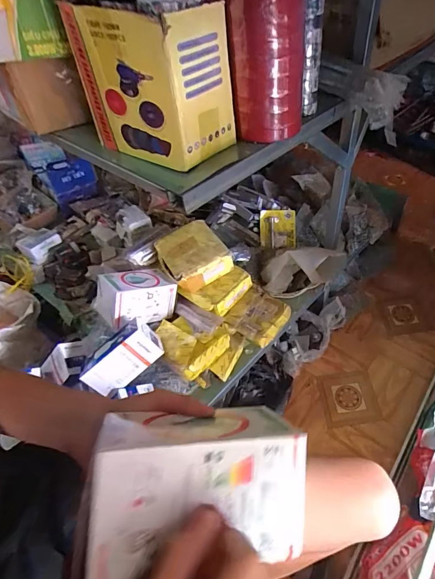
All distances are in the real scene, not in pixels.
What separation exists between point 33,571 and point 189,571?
20.0 centimetres

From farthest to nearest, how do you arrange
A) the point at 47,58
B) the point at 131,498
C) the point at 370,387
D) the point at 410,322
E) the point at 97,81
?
the point at 410,322
the point at 370,387
the point at 47,58
the point at 97,81
the point at 131,498

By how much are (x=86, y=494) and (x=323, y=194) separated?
3.557ft

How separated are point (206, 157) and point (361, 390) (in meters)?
0.82

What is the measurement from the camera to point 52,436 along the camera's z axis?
37.4 cm

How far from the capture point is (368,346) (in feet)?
3.57

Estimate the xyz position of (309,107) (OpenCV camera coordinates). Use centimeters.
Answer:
(16.7, -31.7, 60.4)

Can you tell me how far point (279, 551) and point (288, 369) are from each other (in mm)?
763

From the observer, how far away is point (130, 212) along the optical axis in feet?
3.87

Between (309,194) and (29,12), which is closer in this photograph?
(29,12)

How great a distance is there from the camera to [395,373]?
3.359ft

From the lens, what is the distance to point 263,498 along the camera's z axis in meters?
0.27

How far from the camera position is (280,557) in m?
0.27

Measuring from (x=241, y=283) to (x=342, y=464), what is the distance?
0.56 metres

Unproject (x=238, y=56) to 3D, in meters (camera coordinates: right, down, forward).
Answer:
(0.033, -0.302, 0.469)

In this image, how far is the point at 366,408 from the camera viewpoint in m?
0.96

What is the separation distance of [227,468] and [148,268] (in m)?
0.77

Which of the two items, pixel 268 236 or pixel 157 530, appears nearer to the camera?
pixel 157 530

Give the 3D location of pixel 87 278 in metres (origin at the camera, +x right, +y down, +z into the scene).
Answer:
(-0.374, -0.030, 1.146)

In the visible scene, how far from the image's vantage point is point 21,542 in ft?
1.13

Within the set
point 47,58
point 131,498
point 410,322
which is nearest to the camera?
point 131,498

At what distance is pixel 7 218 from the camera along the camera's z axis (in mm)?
1333
